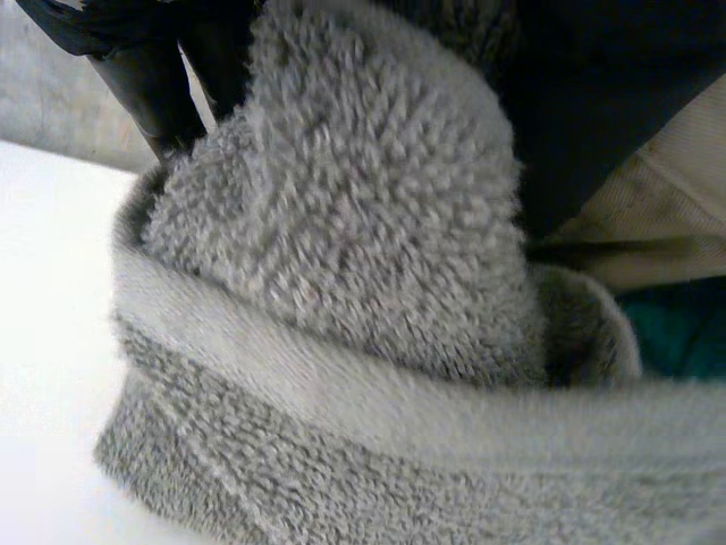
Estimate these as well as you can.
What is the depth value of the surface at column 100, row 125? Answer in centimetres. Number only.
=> 43.3
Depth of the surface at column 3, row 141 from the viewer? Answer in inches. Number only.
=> 16.5
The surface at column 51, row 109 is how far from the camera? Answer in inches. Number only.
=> 16.4
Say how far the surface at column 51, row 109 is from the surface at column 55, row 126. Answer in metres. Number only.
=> 0.016
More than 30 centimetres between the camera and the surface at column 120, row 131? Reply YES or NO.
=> YES.
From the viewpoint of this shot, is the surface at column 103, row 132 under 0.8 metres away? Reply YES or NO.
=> YES.
